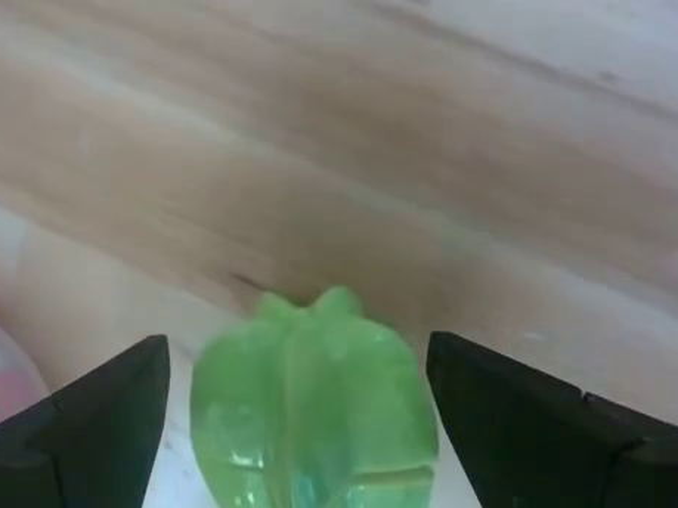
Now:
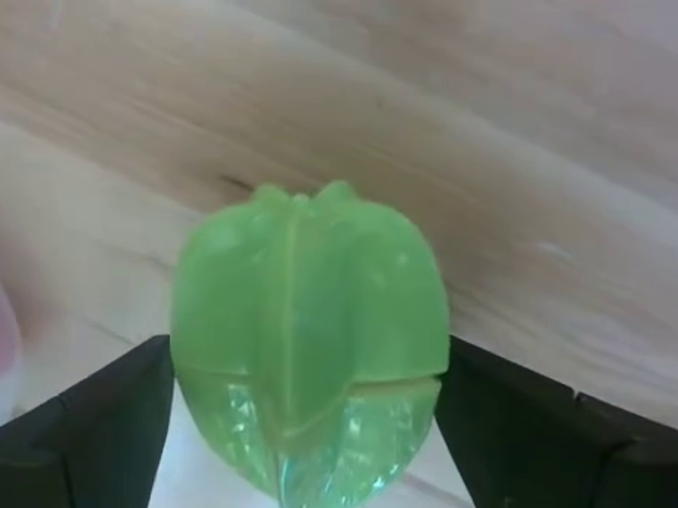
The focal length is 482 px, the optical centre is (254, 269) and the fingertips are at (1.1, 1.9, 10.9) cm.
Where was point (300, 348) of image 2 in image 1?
[305, 446]
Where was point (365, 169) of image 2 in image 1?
[365, 268]
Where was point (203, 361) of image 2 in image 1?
[222, 455]
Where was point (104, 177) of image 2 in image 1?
[127, 274]
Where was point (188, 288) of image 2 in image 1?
[204, 391]
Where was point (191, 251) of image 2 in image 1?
[206, 357]
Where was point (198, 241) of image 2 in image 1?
[212, 345]
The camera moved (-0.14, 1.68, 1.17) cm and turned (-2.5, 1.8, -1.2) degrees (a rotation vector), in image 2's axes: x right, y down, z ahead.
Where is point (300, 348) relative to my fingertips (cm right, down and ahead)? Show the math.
Same point in image 1: (305, 446)
Lens distortion: small
With the camera's turn undone = (305, 446) rotated by (2.5, -1.8, 1.2) degrees = (286, 423)
Parallax in y = 423 - 348 = 75 px
Pixels from centre = 423 - 269 = 154 px
Depth = (focal length * move down - pixels from centre * move ahead) / parallax = (482 * 1.68 - 154 * 1.17) / 75 = (809.76 - 180.18) / 75 = 629.58 / 75 = 8.4 cm
Right of the camera = (x - centre x) * depth / focal length = (300 - 254) * 8.4 / 482 = 0.8 cm
Down from the camera = (y - centre y) * depth / focal length = (348 - 269) * 8.4 / 482 = 1.4 cm
From the fingertips = (right, down, depth) - fingertips = (0.8, 1.4, 8.4) - (1.1, 1.9, 10.9) = (-0.3, -0.5, -2.5) cm
Is that point where the fingertips would close? maybe
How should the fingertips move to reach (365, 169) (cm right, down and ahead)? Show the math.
Same point in image 1: (365, 268)
Lens distortion: small
With the camera's turn undone = (365, 268) rotated by (2.5, -1.8, 1.2) degrees = (349, 249)
Parallax in y = 249 - 169 = 80 px
Pixels from centre = 249 - 269 = -20 px
Depth = (focal length * move down - pixels from centre * move ahead) / parallax = (482 * 1.68 - (-20) * 1.17) / 80 = (809.76 - (-23.4)) / 80 = 833.16 / 80 = 10.4 cm
Right of the camera = (x - centre x) * depth / focal length = (365 - 254) * 10.4 / 482 = 2.4 cm
Down from the camera = (y - centre y) * depth / focal length = (169 - 269) * 10.4 / 482 = -2.2 cm
From the fingertips = (right, down, depth) - fingertips = (2.4, -2.2, 10.4) - (1.1, 1.9, 10.9) = (1.3, -4.1, -0.5) cm
Is that point where the fingertips would close? no
